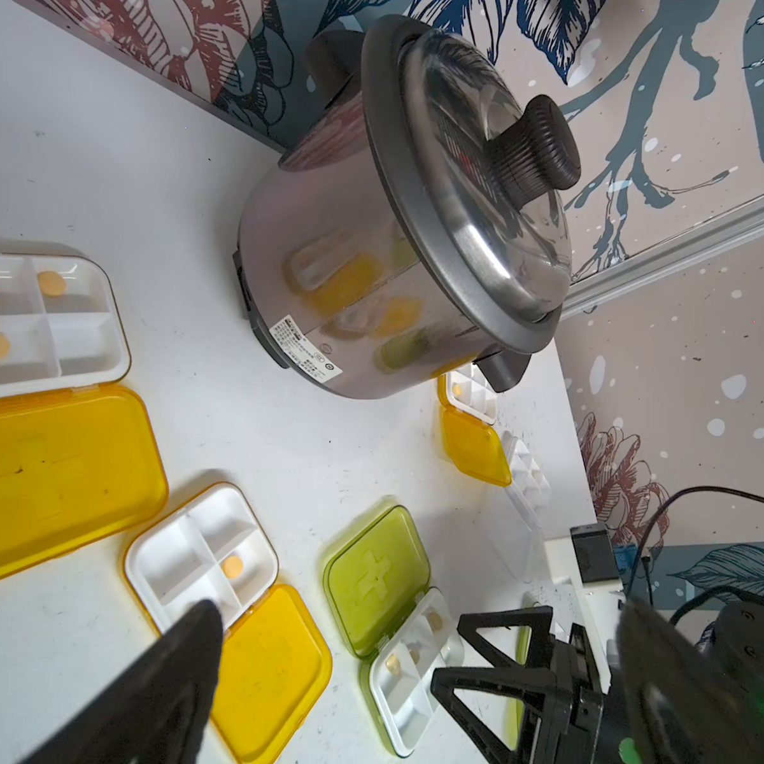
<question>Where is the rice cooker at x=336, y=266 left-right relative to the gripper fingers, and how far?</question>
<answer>1.8 in to the left</answer>
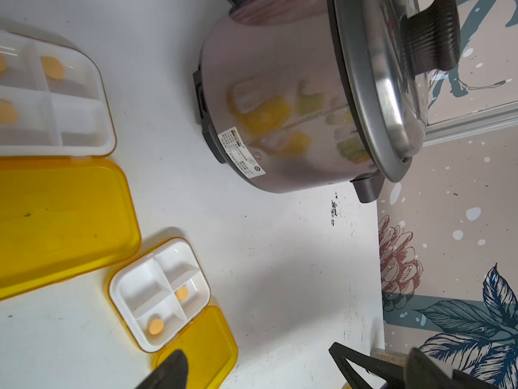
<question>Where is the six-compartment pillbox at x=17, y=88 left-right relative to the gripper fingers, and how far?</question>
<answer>6.1 in to the left</answer>
